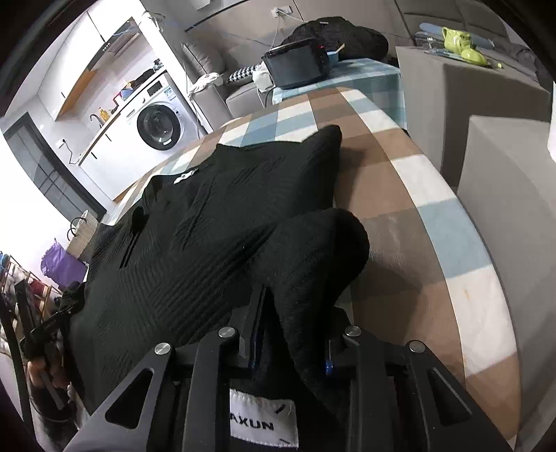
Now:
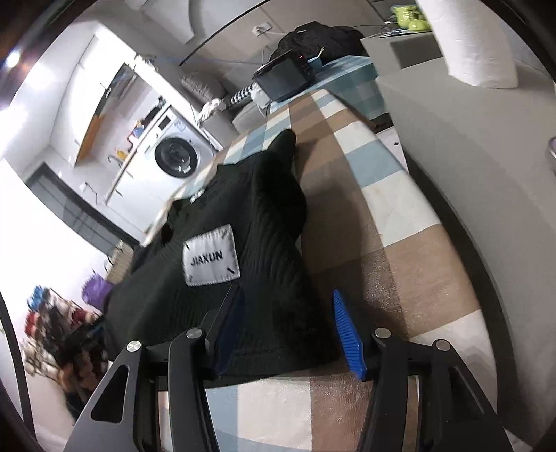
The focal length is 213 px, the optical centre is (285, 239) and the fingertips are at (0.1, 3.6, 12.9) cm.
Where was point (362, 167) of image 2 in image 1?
[445, 242]
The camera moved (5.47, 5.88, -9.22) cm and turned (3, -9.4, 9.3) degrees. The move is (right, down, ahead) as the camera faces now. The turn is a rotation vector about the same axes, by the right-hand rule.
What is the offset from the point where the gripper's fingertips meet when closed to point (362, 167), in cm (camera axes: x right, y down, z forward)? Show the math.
Match in image 1: (445, 242)
Lens distortion: too large to triangulate
Depth ≈ 19.2 cm
Right of the camera ≈ 7.5 cm
Down from the camera ≈ -7.1 cm
Offset = (right, down, depth) - fingertips = (7.5, -7.1, 19.2) - (0.1, 3.6, 12.9) = (7.4, -10.7, 6.3) cm
Between the fingers? no
